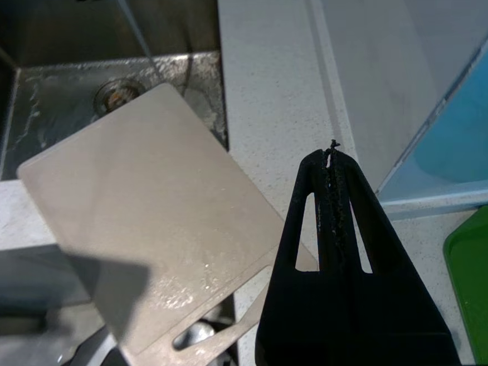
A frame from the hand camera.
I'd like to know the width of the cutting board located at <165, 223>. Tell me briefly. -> Approximately 0.246 metres.
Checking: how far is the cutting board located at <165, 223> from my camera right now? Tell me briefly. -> 0.478 metres or so.
